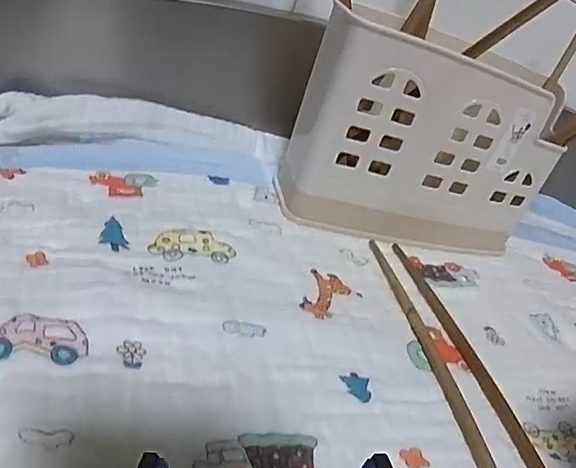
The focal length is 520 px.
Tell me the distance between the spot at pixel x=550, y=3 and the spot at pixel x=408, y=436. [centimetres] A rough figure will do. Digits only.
26
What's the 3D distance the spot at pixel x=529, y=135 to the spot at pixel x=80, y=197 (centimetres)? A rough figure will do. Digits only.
30
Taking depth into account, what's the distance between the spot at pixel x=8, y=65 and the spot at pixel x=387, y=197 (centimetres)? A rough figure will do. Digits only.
29
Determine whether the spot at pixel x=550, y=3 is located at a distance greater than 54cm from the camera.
no
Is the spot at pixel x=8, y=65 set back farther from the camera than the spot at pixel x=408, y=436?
yes
